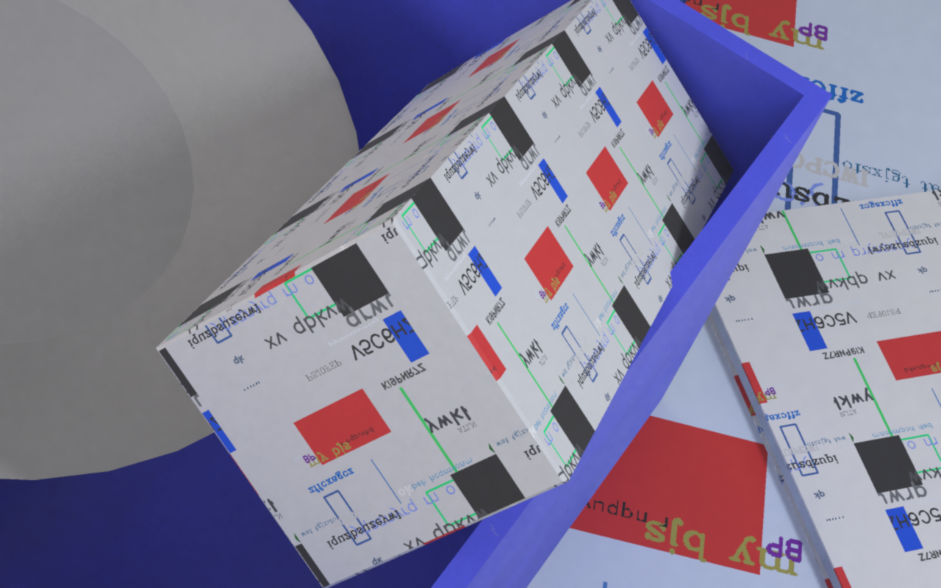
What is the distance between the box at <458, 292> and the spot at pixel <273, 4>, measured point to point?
Somewhere around 8.0 inches.
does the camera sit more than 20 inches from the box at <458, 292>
No.
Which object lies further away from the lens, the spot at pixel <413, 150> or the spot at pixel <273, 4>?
The spot at pixel <273, 4> is the more distant one.
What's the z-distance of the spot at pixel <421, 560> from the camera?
Estimated at 25.4 inches.
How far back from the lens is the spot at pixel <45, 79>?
Roughly 22.2 inches from the viewpoint.
